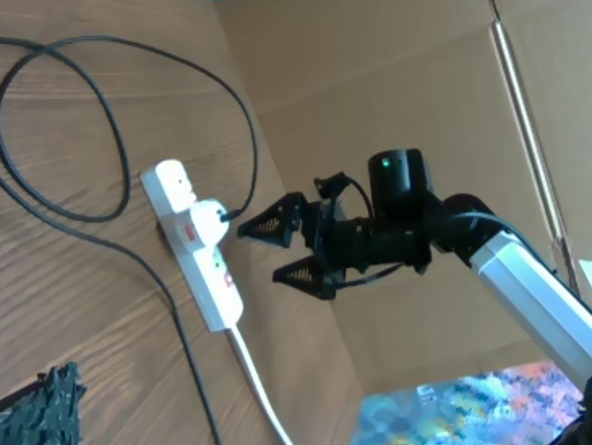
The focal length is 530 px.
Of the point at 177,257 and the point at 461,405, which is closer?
the point at 177,257

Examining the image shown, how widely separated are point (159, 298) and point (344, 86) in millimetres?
515

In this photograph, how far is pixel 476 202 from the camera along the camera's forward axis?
1.778 feet

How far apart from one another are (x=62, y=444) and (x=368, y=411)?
105.5 centimetres

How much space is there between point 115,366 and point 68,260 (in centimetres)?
10.2

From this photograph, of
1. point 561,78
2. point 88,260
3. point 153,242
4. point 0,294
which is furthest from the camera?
point 561,78

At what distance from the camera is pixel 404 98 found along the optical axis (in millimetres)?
881

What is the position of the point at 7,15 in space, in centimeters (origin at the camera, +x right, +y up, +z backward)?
(-25.8, 18.6, -48.8)

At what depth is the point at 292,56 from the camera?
92.0cm

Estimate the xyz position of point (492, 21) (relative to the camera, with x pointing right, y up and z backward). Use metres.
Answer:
(0.314, 0.320, -0.814)

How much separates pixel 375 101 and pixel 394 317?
401 millimetres

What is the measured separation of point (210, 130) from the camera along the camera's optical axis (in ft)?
2.55

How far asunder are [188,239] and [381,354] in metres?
0.57

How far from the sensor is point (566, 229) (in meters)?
0.86

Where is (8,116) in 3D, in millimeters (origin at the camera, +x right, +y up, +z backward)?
(-240, 89, -459)

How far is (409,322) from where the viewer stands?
98.2 centimetres

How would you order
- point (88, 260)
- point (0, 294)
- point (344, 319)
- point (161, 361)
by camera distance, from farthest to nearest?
point (344, 319), point (161, 361), point (88, 260), point (0, 294)

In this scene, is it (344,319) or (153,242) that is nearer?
(153,242)

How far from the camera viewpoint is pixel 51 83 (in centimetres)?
51.3

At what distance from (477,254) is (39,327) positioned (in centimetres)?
40.2

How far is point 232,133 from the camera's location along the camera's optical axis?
845 millimetres

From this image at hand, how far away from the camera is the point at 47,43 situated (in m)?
0.53

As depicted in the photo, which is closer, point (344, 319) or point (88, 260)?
point (88, 260)
